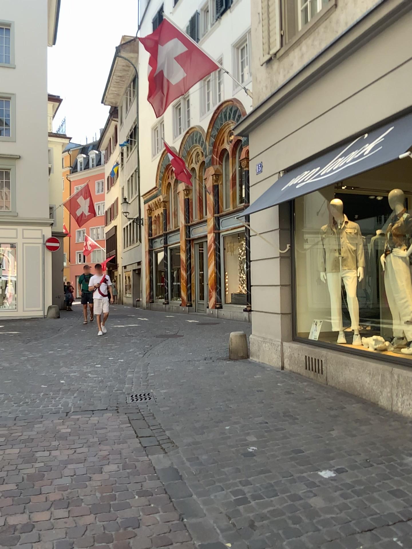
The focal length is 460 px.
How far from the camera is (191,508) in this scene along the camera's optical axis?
272 centimetres

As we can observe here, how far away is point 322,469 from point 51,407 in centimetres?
289

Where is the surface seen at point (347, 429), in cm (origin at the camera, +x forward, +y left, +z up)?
(391, -120, -134)

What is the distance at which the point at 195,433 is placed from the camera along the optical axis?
3.97 m

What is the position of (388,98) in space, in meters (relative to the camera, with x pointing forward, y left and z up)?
(4.52, -1.80, 1.73)

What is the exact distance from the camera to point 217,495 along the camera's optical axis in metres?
2.87

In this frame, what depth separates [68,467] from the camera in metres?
3.25

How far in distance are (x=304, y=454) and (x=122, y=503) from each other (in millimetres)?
1407

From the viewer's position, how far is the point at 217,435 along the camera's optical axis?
3900 mm

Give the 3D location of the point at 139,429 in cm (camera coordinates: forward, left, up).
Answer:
(409, 60, -140)

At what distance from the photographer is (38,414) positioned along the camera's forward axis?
4.54 m

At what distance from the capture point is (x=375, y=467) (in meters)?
3.14

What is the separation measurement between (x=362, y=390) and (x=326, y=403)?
0.44 m

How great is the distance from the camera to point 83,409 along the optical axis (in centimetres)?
464

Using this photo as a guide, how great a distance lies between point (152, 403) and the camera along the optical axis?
16.0 ft
